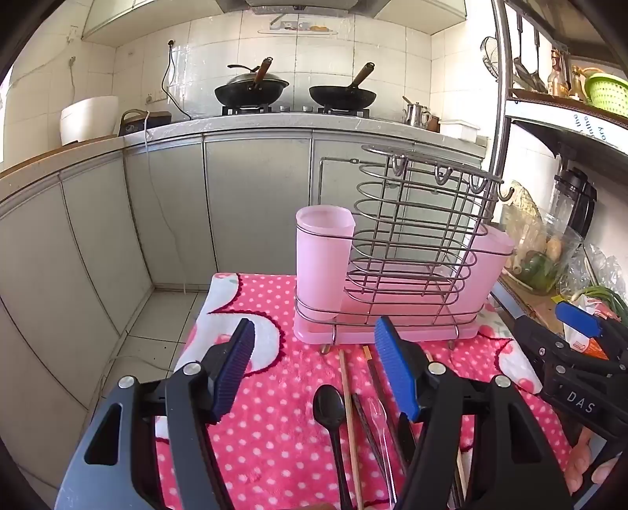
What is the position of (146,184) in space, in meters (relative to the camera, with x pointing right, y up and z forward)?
(-0.677, 0.297, 0.768)

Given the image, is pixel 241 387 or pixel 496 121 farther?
pixel 496 121

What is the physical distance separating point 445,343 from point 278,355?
0.243m

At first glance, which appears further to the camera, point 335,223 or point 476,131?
point 476,131

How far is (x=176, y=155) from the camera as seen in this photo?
73.5 centimetres

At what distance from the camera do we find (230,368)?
0.079 meters

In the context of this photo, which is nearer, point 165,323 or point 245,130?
point 245,130

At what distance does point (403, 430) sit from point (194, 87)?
1.631m

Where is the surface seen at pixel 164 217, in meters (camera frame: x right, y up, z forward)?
(-0.623, 0.170, 0.849)

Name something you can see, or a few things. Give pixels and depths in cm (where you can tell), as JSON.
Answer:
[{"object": "black plastic spoon", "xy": [329, 404], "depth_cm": 22.1}, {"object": "wire-and-pink-plastic holder", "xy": [397, 270]}, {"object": "fleecy pink dotted cloth", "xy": [275, 432], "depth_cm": 19.7}, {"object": "clear plastic utensil", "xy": [381, 428]}]

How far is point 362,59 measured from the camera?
1027 millimetres

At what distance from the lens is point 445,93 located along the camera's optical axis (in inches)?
39.07

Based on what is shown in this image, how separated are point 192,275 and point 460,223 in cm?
128.0

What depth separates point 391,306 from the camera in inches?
12.62

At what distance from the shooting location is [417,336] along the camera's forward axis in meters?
0.283

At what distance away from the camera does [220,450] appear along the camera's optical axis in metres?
0.169

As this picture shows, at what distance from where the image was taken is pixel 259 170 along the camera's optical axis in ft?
2.661

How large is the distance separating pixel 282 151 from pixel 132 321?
945mm
